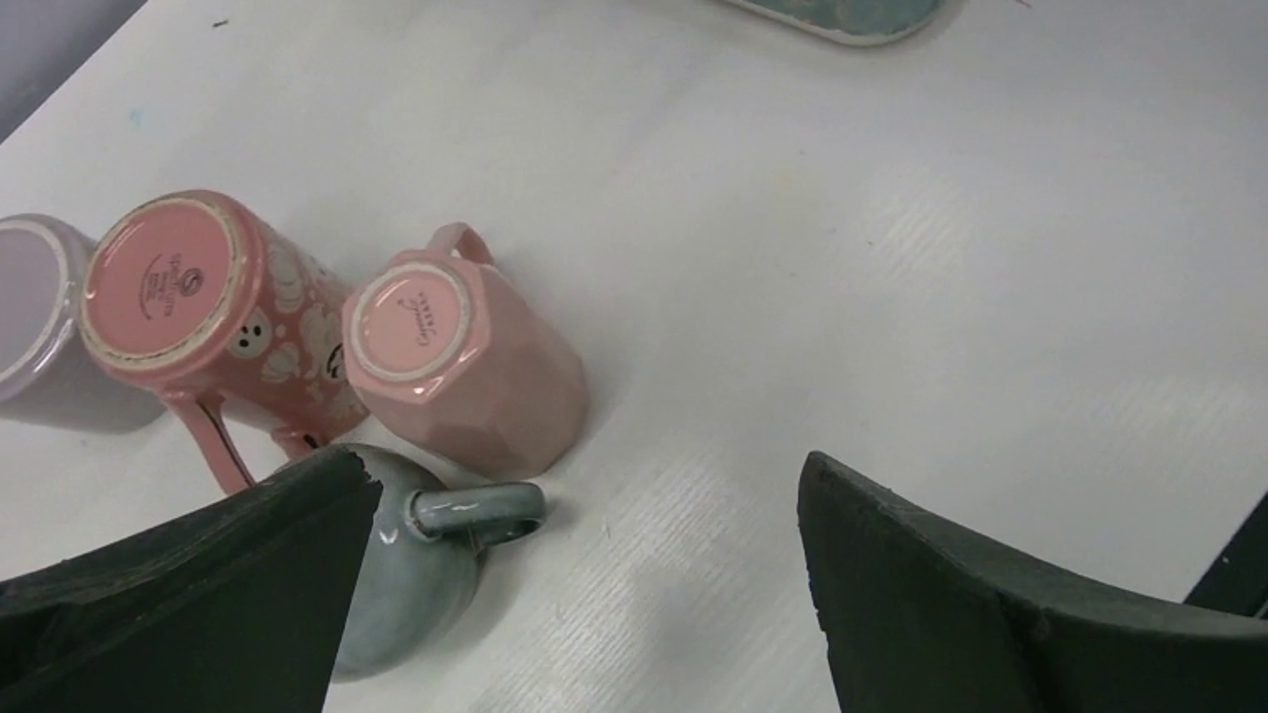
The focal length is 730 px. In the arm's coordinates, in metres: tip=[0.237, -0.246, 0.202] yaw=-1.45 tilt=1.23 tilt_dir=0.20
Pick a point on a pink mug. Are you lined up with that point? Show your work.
Pink mug: pixel (462, 365)
Spot straight below the gripper: (684, 551)
Offset right in the image ≈ -0.065 m
Offset up in the image ≈ 0.055 m
Image right, in the arm's axes = (cos(yaw), sin(yaw)) = (cos(-1.45), sin(-1.45)) = (0.121, -0.993)
Image up, in the arm's axes = (-sin(yaw), cos(yaw)) = (0.993, 0.121)
Move = offset right × image right + offset up × image up = -0.065 × (0.121, -0.993) + 0.055 × (0.993, 0.121) = (0.047, 0.071) m
Goal = tip + move = (0.237, -0.246) + (0.047, 0.071) = (0.284, -0.175) m
Length of the move = √(0.047² + 0.071²) = 0.085 m
Lined up (within 0.02 m)? 0.085 ≥ 0.02, so no
